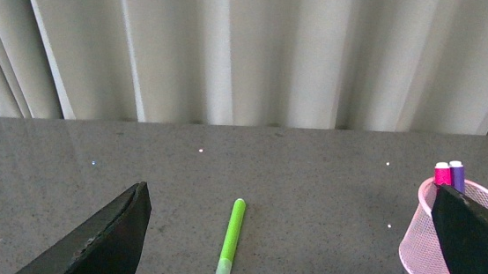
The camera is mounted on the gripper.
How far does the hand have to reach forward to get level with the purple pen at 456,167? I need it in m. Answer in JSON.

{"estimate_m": 0.214}

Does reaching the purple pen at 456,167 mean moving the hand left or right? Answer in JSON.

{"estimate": "right"}

